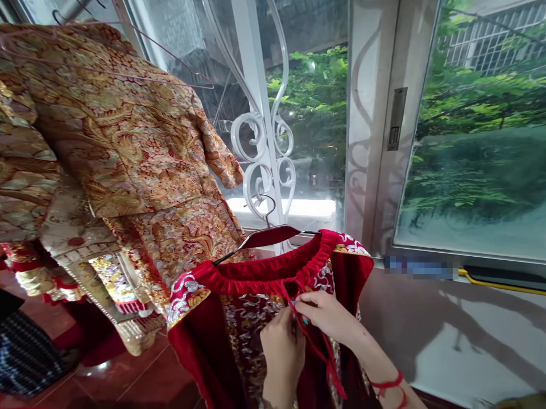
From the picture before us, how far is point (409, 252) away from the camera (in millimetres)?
701

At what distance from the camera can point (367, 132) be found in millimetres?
506

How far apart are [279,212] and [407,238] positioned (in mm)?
523

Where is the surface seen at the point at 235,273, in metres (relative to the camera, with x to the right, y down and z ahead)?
(-0.076, 0.183, 0.359)

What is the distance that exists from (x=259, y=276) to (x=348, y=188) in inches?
17.77

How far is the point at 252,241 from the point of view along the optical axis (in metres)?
0.330

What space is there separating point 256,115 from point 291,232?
269 mm

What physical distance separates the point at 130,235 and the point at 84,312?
1605 millimetres

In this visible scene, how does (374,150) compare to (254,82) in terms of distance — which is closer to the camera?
(254,82)

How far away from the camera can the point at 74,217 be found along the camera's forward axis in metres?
0.390

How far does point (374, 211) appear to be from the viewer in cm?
62.6

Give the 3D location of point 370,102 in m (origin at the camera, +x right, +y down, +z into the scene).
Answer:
(0.242, -0.339, 0.469)

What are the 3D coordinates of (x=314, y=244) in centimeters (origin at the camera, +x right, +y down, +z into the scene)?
(8.9, 11.8, 40.6)

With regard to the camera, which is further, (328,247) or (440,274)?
(440,274)

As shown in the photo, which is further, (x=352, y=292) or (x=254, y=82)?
(x=352, y=292)

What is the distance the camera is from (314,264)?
36.6 centimetres

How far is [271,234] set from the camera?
33.7 centimetres

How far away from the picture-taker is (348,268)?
45.4 centimetres

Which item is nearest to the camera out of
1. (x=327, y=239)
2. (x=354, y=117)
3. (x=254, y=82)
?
(x=254, y=82)

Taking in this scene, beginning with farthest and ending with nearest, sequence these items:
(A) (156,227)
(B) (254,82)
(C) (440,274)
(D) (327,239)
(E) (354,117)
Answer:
(C) (440,274), (E) (354,117), (A) (156,227), (D) (327,239), (B) (254,82)

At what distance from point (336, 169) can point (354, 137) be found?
0.430 ft

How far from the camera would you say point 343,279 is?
1.479 ft

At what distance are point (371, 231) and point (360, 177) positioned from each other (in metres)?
0.265
